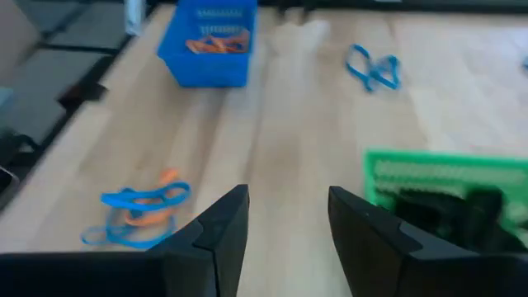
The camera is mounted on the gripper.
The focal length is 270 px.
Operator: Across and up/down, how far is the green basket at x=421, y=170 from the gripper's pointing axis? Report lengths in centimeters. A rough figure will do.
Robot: right 12, down 4
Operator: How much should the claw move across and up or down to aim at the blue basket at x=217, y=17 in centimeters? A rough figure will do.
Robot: left 9, up 10
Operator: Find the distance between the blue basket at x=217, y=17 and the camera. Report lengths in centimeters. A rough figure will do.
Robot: 41
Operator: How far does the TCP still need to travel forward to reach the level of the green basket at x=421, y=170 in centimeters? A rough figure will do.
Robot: 11
